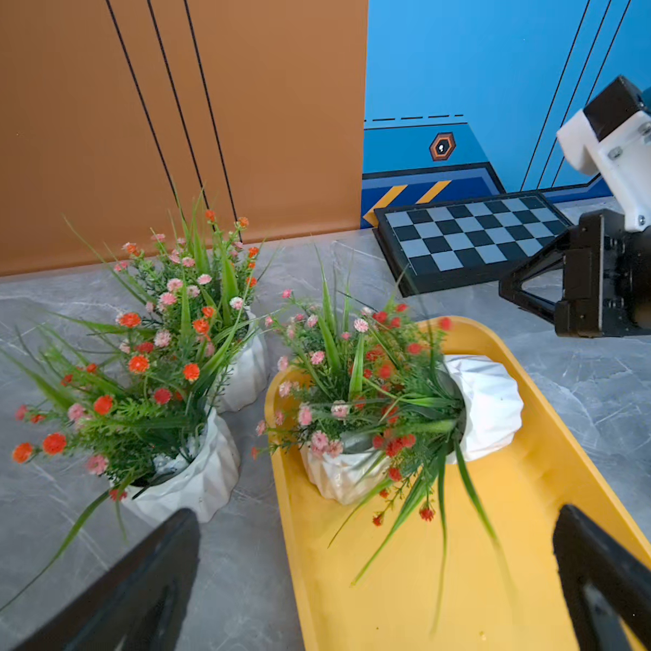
finger-to-shallow yellow plastic storage box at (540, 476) gap:
0.32 m
